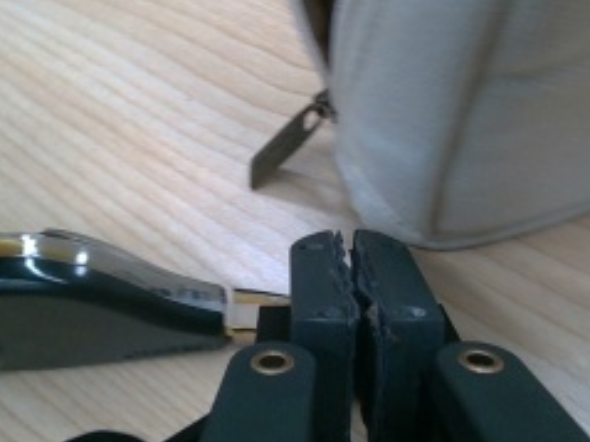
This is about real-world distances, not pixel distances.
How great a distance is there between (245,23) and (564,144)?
4.64 inches

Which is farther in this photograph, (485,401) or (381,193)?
(381,193)

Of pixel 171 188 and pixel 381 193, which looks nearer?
pixel 381 193

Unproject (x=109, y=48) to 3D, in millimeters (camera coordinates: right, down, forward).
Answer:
(-60, -56, 177)

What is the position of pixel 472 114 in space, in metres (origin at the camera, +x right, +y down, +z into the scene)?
(0.023, -0.014, 0.071)

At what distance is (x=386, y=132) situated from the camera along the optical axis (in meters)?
0.087

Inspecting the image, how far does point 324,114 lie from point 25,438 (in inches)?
3.61

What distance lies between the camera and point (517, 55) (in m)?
0.062

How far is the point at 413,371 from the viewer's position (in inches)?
2.81

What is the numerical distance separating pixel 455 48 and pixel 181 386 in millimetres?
83

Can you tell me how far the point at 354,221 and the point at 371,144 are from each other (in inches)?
1.29

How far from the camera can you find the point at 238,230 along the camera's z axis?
128mm

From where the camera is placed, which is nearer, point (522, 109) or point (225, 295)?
point (522, 109)

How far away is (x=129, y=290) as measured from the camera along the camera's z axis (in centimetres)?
9.7

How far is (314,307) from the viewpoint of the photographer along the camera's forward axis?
0.075 m

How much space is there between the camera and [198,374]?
10.9cm

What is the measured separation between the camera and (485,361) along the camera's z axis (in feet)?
0.224
